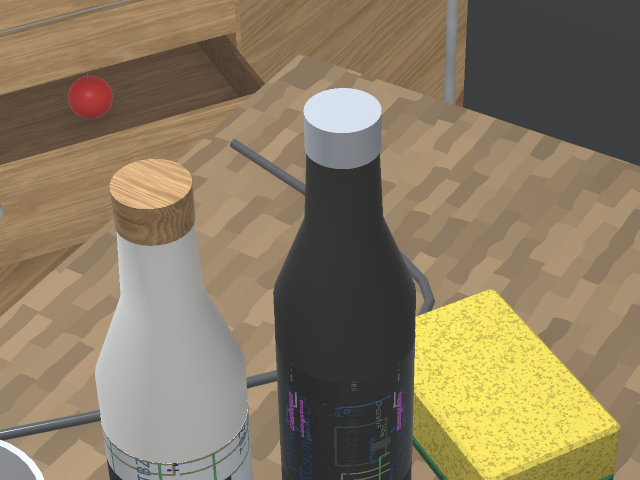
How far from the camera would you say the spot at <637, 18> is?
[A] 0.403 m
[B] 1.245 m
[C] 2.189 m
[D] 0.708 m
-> [B] 1.245 m
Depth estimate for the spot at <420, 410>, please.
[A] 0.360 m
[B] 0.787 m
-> [B] 0.787 m
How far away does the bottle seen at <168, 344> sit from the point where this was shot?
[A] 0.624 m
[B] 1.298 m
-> [A] 0.624 m
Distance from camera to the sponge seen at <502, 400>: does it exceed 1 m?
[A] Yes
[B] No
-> [B] No
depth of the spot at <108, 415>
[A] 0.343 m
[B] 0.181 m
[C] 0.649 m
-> [C] 0.649 m
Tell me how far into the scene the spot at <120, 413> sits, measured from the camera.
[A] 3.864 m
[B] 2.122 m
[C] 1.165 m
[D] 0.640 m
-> [D] 0.640 m
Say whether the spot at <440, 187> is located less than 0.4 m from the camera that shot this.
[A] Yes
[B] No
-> [B] No
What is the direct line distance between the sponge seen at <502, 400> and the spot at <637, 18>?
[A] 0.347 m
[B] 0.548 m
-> [B] 0.548 m
